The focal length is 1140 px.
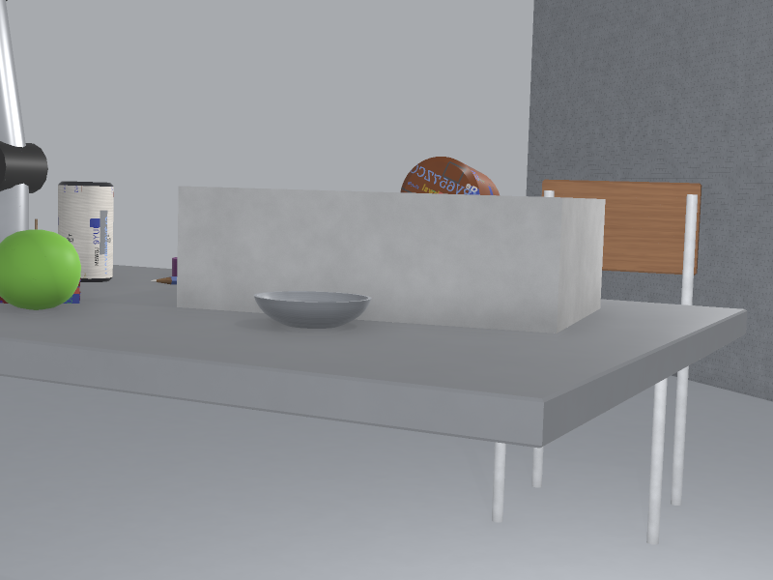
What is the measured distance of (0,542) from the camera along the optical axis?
252.9 cm

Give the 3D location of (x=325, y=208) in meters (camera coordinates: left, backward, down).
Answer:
(0.058, -1.072, -0.077)

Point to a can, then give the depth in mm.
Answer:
[88,225], 1377 mm

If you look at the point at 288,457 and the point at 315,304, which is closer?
the point at 315,304

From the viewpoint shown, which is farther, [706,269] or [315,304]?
[706,269]

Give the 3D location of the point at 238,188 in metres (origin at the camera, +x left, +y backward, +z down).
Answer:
(0.143, -1.100, -0.098)

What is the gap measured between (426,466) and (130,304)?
230.3 cm

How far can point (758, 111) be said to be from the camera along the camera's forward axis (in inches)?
186.32

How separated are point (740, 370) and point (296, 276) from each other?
4090mm

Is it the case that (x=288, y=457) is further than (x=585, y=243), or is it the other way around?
(x=288, y=457)

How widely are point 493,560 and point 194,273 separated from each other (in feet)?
5.177

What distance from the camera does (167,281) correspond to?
1.380 m

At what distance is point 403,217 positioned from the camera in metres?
1.048

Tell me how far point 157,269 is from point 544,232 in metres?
0.797

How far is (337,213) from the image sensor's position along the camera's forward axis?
1.068 m

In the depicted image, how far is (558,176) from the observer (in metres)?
6.190

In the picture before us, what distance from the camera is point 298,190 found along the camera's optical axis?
42.52 inches

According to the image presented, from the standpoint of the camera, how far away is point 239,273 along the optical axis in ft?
3.629
